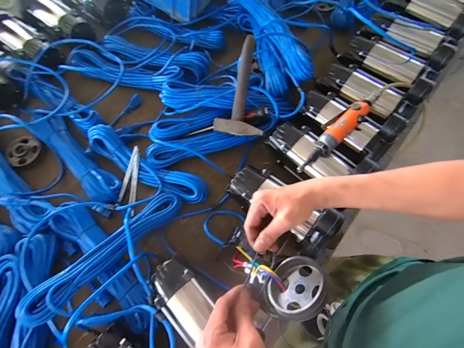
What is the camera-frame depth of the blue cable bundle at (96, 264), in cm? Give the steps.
Edges: (17, 322), (179, 200)
Actual size parallel to the image plane ≈ 42.0 cm
Apparent size = √((179 − 17)² + (322 − 200)²) = 203 px
Focal length ≈ 260 px
Distance = focal length × actual size ÷ apparent size = 260 × 42.0 ÷ 203 = 53.8 cm
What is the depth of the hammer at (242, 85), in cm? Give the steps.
Edges: (247, 35), (256, 135)
Actual size parallel to the image plane ≈ 24.3 cm
Apparent size = √((256 − 247)² + (135 − 35)²) = 100 px
Distance = focal length × actual size ÷ apparent size = 260 × 24.3 ÷ 100 = 63.2 cm
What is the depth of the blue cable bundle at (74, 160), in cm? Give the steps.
Edges: (41, 121), (115, 200)
Actual size parallel to the image plane ≈ 27.9 cm
Apparent size = √((115 − 41)² + (200 − 121)²) = 108 px
Distance = focal length × actual size ÷ apparent size = 260 × 27.9 ÷ 108 = 67.2 cm
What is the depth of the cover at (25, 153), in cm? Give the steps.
Edges: (5, 151), (41, 150)
Actual size parallel to the image plane ≈ 9.6 cm
Apparent size = √((41 − 5)² + (151 − 150)²) = 36 px
Distance = focal length × actual size ÷ apparent size = 260 × 9.6 ÷ 36 = 69.3 cm
